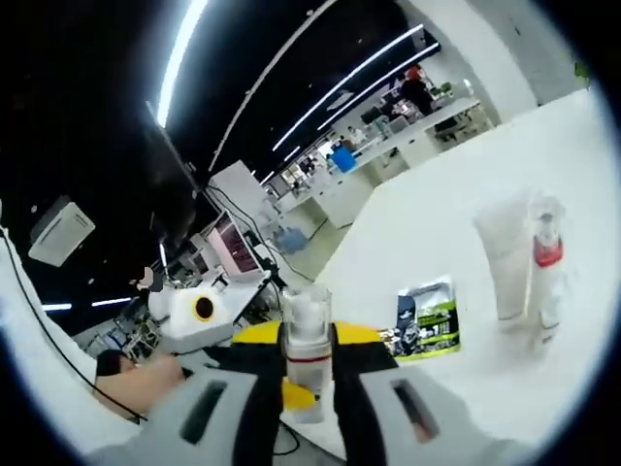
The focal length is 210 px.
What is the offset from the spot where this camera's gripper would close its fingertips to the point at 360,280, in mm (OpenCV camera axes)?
(125, 71, 388)

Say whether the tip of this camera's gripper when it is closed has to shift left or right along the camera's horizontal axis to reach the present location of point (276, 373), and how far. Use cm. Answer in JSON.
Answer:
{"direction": "left", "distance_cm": 2.4}

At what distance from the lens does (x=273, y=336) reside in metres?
0.092

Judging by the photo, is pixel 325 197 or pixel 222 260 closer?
pixel 222 260

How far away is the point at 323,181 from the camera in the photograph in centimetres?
313.5

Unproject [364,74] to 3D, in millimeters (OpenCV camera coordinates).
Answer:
(1312, -3719, 3608)

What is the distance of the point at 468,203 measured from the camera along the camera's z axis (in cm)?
41.8

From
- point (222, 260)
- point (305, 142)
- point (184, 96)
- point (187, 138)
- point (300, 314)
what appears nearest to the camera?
point (300, 314)

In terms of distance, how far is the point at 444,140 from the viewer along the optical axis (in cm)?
240.1

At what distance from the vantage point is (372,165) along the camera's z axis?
3.041 meters

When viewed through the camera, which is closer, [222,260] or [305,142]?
[222,260]

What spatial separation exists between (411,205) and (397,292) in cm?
39.6

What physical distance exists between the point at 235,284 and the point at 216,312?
63.1 centimetres

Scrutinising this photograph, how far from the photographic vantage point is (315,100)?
3925 mm

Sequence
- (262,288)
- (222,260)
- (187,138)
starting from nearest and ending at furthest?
1. (262,288)
2. (222,260)
3. (187,138)

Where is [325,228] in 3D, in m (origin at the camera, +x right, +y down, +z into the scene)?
(0.312, -0.065, 3.764)

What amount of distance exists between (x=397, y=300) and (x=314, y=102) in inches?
188.16

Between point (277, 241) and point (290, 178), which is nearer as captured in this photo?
point (277, 241)

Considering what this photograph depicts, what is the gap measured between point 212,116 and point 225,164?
1.984m

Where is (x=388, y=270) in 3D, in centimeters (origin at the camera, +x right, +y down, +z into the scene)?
(19.5, 9.3, 46.5)

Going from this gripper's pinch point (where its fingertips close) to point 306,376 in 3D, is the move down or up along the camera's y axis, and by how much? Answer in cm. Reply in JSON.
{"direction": "down", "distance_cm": 3.4}

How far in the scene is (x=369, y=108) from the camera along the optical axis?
171.36 inches

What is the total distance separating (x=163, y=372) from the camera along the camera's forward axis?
0.458ft

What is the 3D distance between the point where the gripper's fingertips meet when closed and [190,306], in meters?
0.130

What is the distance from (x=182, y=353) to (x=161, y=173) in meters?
0.560

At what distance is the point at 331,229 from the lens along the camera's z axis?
345.5 cm

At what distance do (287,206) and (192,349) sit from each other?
12.063 feet
